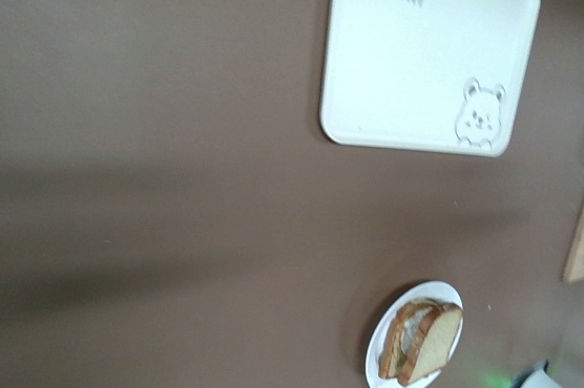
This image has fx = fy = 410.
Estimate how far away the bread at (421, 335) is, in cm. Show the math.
True size ≈ 14.7 cm
Opposite edges: (404, 385), (433, 301)
Size in pixels = sqrt((433 - 404)^2 + (385 - 301)^2) = 89 px
Depth = focal length * true size / size in pixels = 410 * 14.7 / 89 = 67.7 cm
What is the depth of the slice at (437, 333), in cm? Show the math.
True size ≈ 14.7 cm
Opposite edges: (415, 381), (452, 303)
Size in pixels = sqrt((452 - 415)^2 + (381 - 303)^2) = 86 px
Depth = focal length * true size / size in pixels = 410 * 14.7 / 86 = 70.1 cm
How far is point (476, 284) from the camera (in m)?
0.80
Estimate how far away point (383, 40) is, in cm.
50.6
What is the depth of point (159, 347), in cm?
46.8
